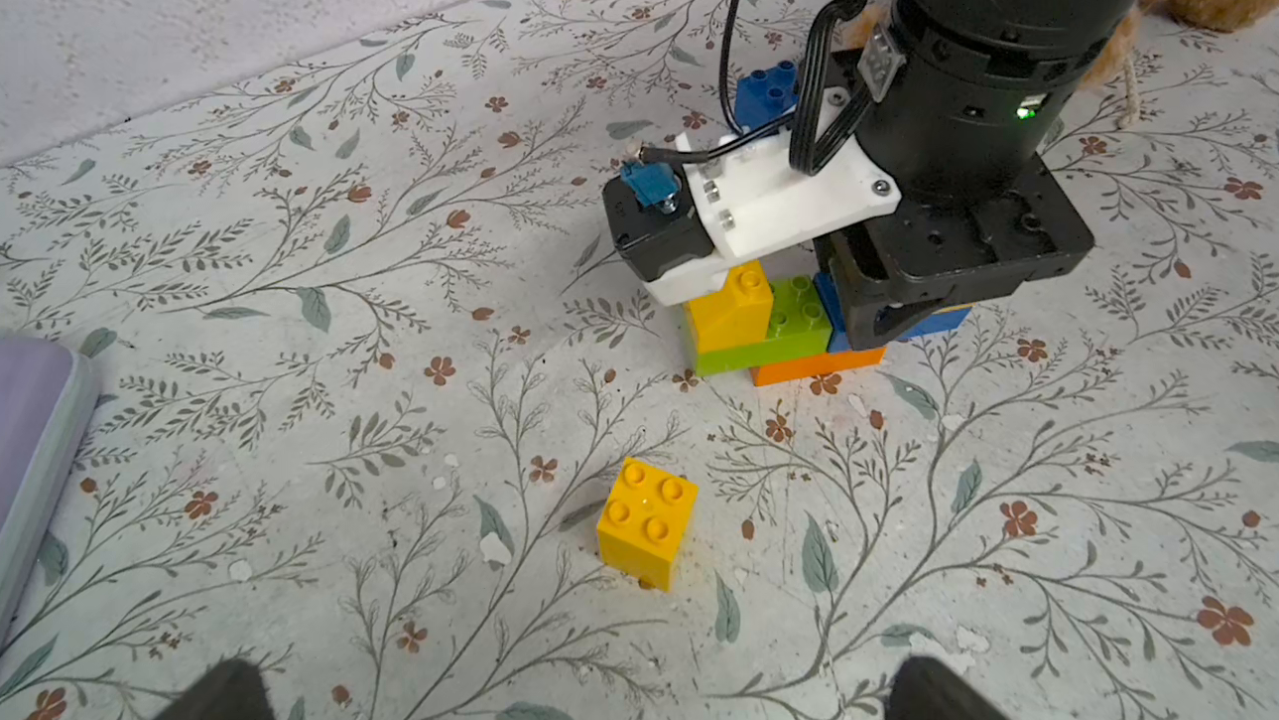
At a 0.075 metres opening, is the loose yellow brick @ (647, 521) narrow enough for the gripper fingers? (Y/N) Y
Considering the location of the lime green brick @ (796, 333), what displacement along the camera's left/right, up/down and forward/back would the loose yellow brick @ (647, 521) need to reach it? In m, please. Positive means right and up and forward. (+0.061, +0.069, +0.009)
